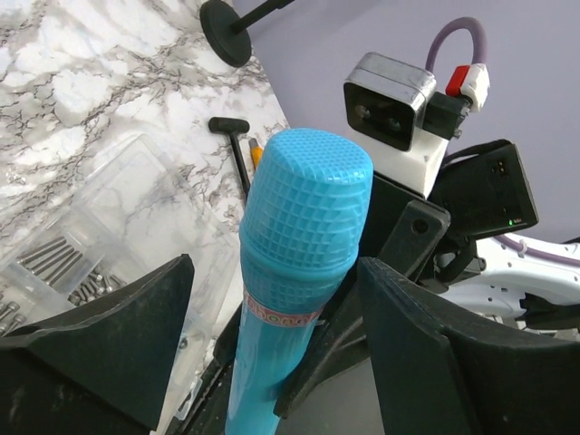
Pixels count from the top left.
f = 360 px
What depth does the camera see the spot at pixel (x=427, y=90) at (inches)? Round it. 7 inches
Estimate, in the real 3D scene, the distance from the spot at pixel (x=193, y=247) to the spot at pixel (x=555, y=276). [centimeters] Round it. 41 centimeters
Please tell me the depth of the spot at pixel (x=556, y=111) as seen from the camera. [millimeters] 576 millimeters
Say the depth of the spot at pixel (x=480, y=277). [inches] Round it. 14 inches
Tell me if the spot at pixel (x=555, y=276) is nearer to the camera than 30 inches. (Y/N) Y
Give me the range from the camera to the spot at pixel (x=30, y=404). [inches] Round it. 2 inches
